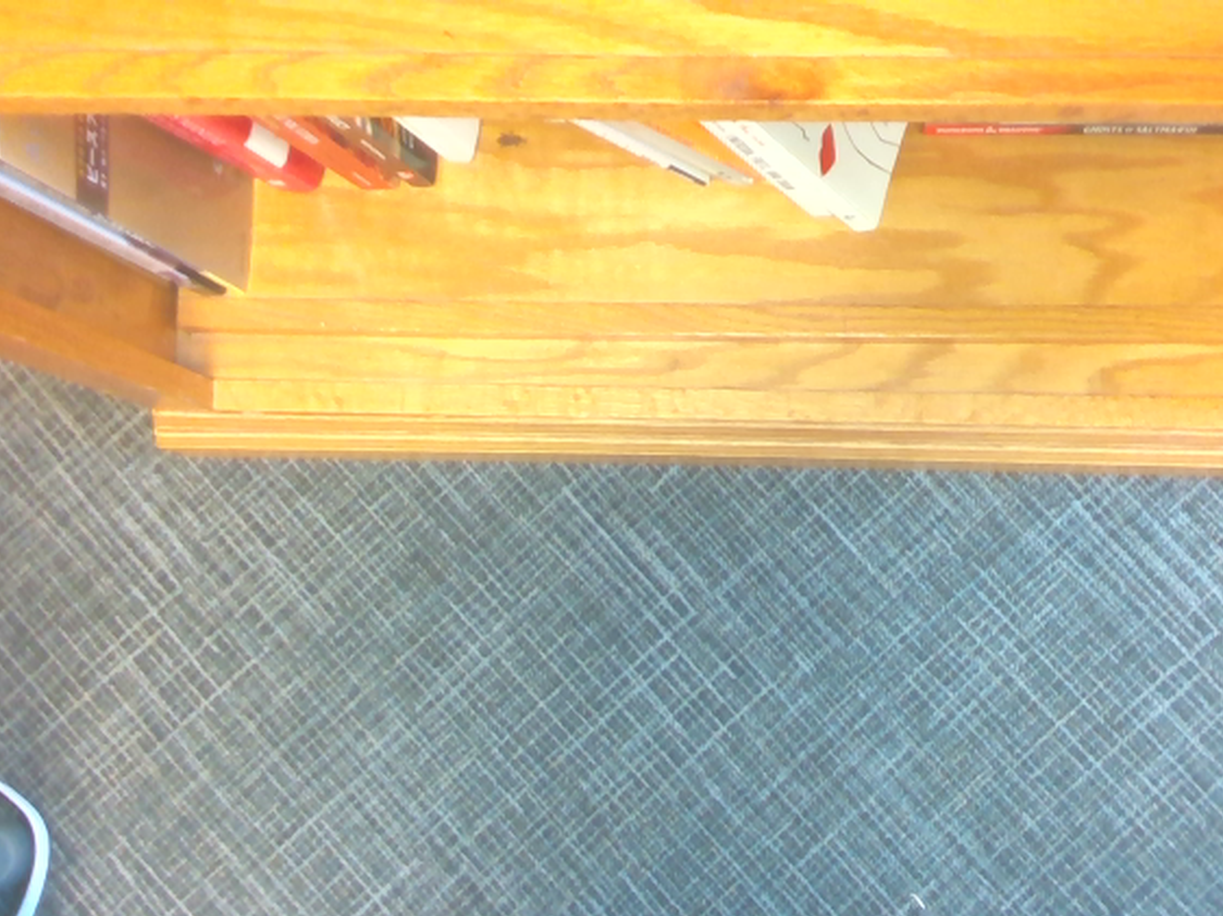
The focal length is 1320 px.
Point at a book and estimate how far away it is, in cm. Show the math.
Location: (118, 183)
Edge pixels: (99, 245), (157, 130)
Span in the image = sqrt((157 - 99)**2 + (245 - 130)**2) = 129 px
Physical span ~ 7.7 cm
Depth = focal length * physical span / span in the image = 1320 * 7.7 / 129 = 78.8 cm
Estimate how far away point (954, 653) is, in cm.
107.6
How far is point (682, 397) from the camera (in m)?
0.89
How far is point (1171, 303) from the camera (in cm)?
86.6
